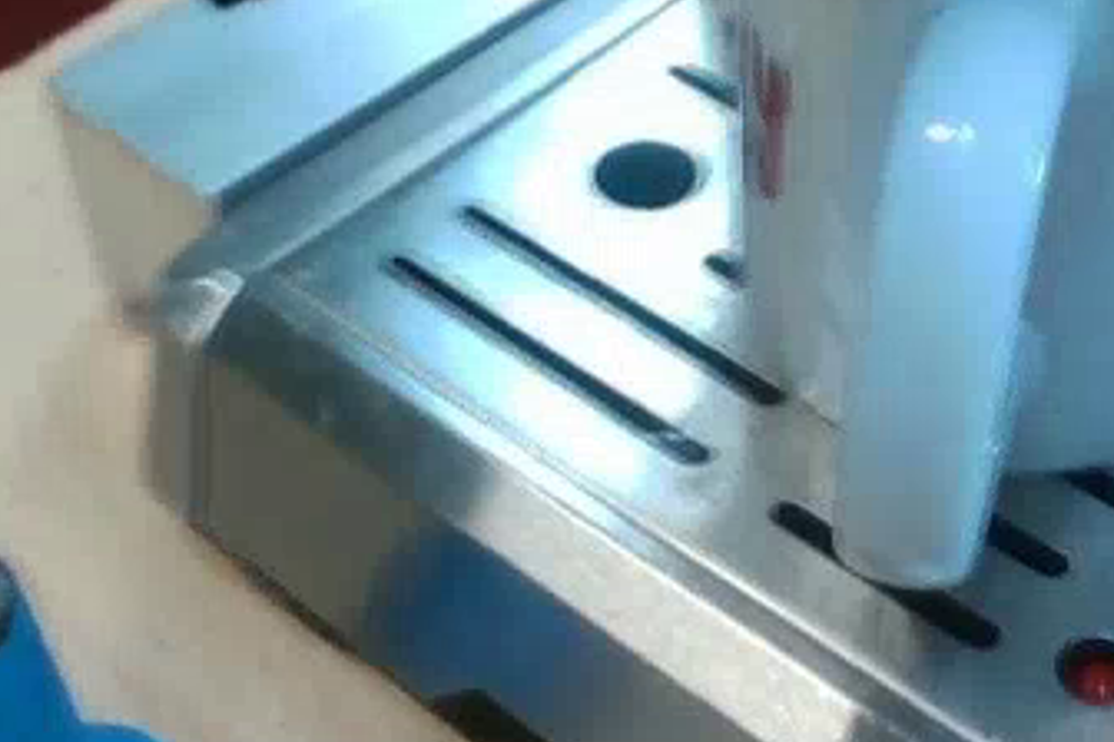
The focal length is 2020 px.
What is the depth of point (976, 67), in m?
0.203
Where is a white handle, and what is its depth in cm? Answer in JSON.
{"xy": [986, 81], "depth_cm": 20.2}
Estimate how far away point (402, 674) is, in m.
0.308
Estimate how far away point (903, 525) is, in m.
0.218
